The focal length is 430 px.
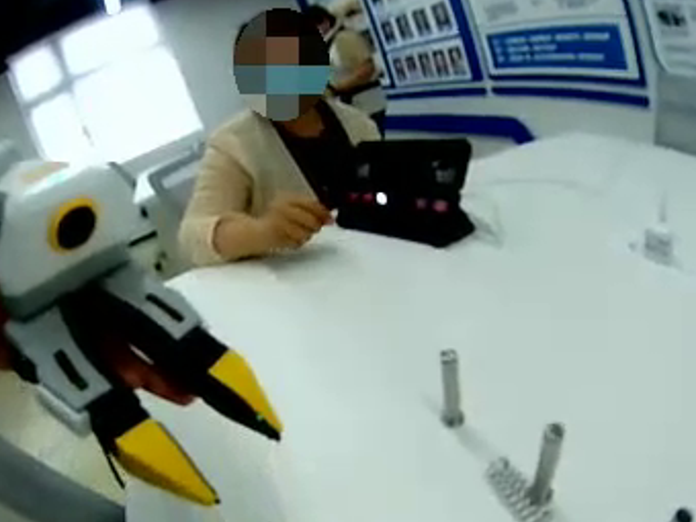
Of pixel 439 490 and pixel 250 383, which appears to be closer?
pixel 250 383

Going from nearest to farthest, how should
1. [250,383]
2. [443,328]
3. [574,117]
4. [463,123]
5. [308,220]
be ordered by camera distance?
[250,383] < [443,328] < [308,220] < [574,117] < [463,123]

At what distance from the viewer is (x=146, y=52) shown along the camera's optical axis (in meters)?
3.678

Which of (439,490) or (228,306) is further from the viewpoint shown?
(228,306)

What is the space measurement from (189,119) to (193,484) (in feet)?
14.666

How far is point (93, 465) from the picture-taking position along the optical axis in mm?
1347

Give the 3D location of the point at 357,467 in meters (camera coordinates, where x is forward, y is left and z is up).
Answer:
(0.262, -0.010, -0.136)

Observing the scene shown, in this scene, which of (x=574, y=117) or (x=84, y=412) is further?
(x=574, y=117)

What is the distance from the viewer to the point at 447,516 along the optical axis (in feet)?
0.701

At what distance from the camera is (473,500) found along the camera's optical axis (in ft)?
0.721

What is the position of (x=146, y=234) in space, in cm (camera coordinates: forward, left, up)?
(406.5, 203.4, 32.8)

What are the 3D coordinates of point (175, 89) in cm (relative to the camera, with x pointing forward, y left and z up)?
(390.6, 164.7, 183.0)

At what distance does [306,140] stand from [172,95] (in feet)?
12.460

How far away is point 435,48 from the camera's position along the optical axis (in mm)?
2942

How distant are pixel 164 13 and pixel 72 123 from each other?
149.3 centimetres

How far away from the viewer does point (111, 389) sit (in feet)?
0.522

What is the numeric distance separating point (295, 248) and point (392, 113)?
3.527 metres

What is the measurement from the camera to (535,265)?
457 millimetres

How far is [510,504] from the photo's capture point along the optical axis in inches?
8.28

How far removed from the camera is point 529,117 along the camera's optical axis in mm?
2517

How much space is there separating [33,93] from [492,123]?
4.126m

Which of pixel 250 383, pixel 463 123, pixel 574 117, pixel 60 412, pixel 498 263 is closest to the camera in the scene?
pixel 60 412

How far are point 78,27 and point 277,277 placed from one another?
4444mm
